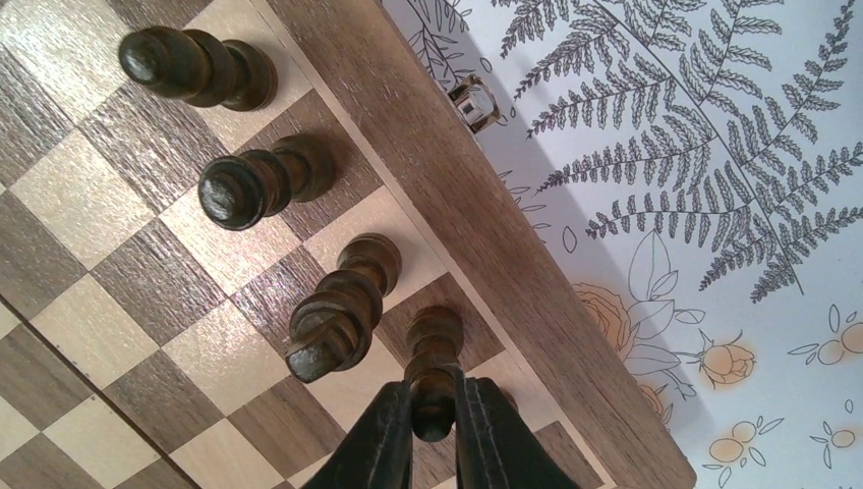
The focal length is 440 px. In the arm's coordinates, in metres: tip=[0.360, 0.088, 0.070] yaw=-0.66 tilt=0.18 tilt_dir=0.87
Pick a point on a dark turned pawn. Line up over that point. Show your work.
Dark turned pawn: at (195, 68)
Going straight down, the gripper lands at: (442, 403)
Offset right in the picture ~ -0.045 m
Offset up in the picture ~ 0.070 m
Picture right, in the arm's axes = (cos(yaw), sin(yaw)) = (cos(-0.66), sin(-0.66)) = (0.790, -0.613)
Picture up, in the arm's axes = (-sin(yaw), cos(yaw)) = (0.613, 0.790)
Move = offset right * picture right + offset up * picture up = -0.045 * (0.790, -0.613) + 0.070 * (0.613, 0.790) = (0.007, 0.083) m
New position = tip + move = (0.360, 0.088) + (0.007, 0.083) = (0.367, 0.171) m
Length of the move = sqrt(0.007**2 + 0.083**2) = 0.083 m
Lined up to begin with (within 0.02 m)? 0.083 >= 0.02, so no
